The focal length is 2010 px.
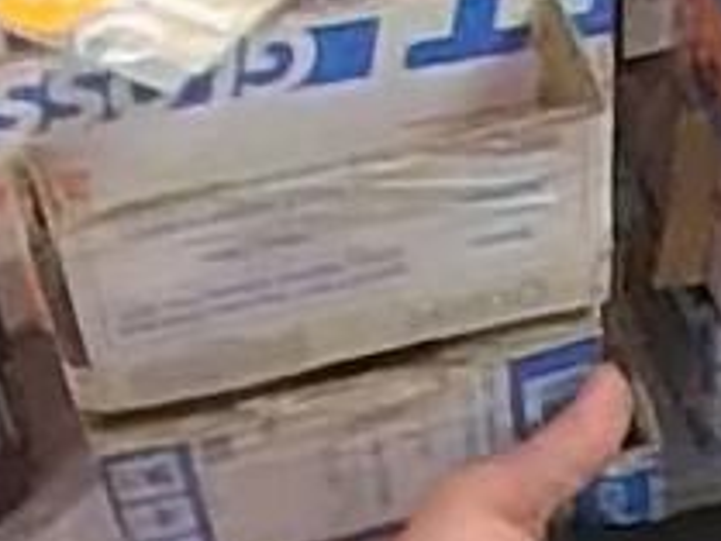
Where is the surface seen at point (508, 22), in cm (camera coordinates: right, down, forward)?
(4.2, -7.0, 56.8)

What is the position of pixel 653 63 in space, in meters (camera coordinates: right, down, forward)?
(0.098, -0.069, 0.673)

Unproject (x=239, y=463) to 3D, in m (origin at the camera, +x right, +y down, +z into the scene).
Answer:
(-0.036, 0.057, 0.594)

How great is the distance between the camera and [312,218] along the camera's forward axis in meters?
0.527

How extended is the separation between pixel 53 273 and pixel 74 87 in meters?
0.062

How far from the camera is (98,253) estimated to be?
1.710 feet

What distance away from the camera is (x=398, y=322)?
57.0cm

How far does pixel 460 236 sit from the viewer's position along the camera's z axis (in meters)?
0.548

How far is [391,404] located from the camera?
0.586 meters

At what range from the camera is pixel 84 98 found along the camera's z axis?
1.844ft

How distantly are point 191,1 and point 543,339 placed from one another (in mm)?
141

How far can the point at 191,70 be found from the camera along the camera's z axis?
54.2cm

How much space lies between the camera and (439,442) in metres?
0.604

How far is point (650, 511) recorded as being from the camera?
0.678m
